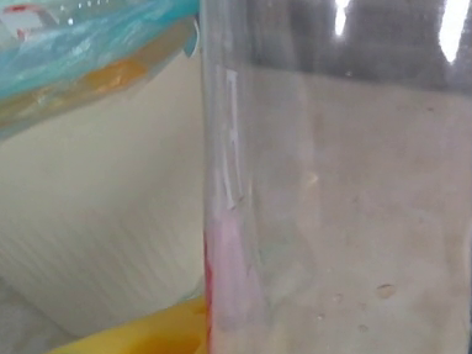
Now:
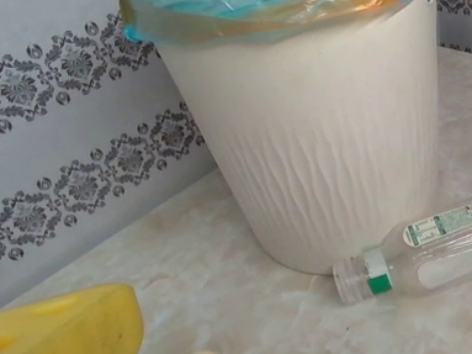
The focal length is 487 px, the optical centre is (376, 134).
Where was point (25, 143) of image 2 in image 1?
out of view
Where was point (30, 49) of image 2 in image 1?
out of view
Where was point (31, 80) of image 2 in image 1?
out of view
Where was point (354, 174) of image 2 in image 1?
[144, 240]
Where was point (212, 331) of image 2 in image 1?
out of view
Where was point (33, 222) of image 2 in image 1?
out of view
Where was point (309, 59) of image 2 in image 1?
[59, 145]
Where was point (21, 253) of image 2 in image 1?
out of view
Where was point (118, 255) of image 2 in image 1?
out of view
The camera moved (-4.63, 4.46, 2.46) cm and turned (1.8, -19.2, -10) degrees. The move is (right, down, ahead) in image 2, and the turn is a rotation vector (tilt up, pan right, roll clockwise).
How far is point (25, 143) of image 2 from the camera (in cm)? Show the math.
Same point in image 1: out of view, so can't triangulate
Depth by eye ≈ 50.5 cm
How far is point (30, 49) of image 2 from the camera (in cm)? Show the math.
Same point in image 1: out of view, so can't triangulate
Depth by eye ≈ 48.5 cm
